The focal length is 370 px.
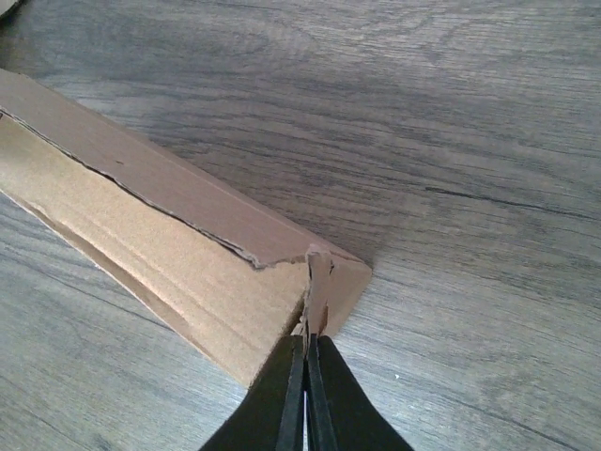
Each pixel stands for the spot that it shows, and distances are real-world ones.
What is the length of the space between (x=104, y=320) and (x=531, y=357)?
262 millimetres

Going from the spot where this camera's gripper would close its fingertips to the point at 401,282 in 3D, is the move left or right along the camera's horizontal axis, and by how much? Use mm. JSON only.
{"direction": "right", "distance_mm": 54}

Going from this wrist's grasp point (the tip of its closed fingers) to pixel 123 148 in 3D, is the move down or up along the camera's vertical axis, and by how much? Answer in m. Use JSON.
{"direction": "up", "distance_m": 0.065}

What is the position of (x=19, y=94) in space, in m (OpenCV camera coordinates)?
(-0.121, -0.057, 0.157)

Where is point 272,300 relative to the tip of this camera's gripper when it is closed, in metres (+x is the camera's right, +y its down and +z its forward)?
(-0.011, -0.008, 0.033)

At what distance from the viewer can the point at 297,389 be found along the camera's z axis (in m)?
0.068

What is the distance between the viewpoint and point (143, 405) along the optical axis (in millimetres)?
239

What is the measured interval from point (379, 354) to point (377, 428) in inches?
5.97

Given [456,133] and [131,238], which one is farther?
[456,133]

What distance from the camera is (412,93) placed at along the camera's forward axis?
8.14 inches

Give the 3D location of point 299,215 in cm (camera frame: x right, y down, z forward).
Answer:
(0.0, -0.6, 22.0)

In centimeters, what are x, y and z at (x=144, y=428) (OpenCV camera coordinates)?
(-10.1, 13.3, 23.7)

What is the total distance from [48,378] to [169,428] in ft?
0.359

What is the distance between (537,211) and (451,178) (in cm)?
4.4

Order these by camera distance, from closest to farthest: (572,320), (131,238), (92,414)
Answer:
(131,238) < (572,320) < (92,414)

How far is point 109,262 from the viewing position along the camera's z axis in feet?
0.479

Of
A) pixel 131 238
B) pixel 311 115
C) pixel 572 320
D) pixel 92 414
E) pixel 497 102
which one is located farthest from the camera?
pixel 92 414

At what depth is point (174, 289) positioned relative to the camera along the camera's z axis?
5.44 inches

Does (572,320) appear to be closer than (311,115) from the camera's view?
Yes

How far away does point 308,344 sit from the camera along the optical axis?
0.292ft

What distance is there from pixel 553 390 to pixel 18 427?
0.350 metres

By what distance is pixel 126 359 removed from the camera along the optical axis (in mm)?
247

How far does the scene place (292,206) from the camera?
22.2 centimetres

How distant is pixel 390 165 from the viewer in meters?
0.206

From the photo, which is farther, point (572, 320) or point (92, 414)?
point (92, 414)

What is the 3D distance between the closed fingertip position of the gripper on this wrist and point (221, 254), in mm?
56

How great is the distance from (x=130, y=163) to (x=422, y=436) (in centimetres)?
18.9
